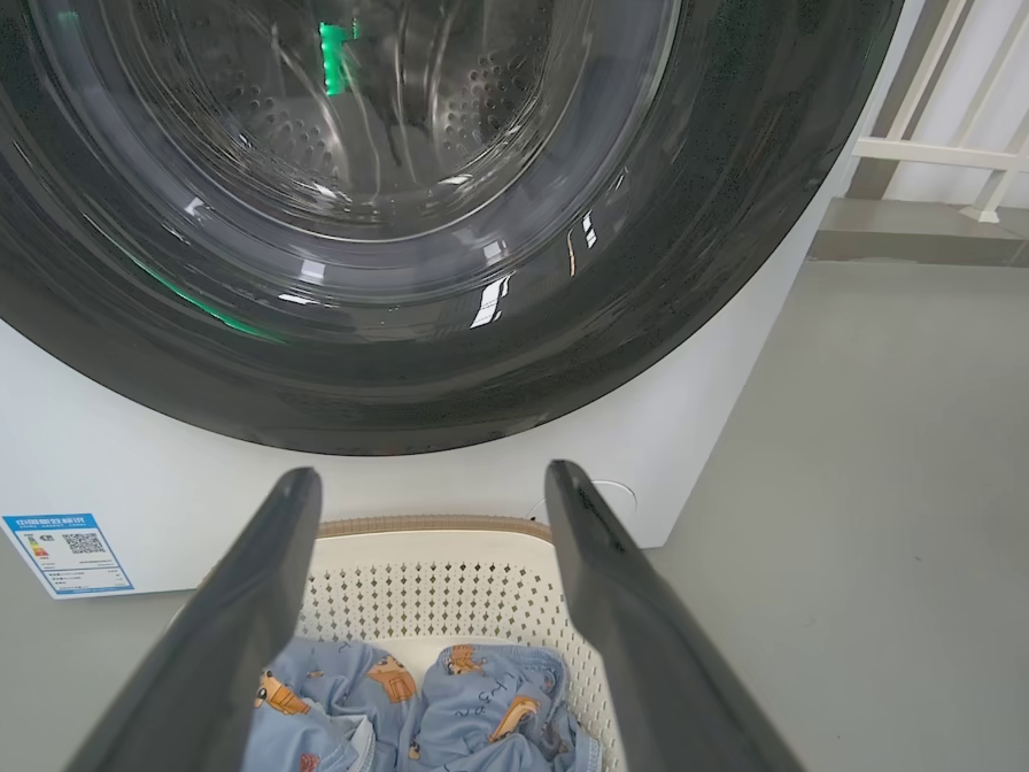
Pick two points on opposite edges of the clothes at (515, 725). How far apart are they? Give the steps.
True span ≈ 11.5 cm
Opposite edges: (414, 725), (580, 725)
Span in the image = 580 - 414 = 166 px
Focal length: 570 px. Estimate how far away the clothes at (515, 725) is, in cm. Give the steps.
Depth = focal length × true span / span in the image = 570 × 11.5 / 166 = 39.5 cm
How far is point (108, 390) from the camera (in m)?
0.349
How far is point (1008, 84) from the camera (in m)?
1.080
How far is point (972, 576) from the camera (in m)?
0.571
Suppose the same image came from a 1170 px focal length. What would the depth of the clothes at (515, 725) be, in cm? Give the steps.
Depth = focal length × true span / span in the image = 1170 × 11.5 / 166 = 81.1 cm
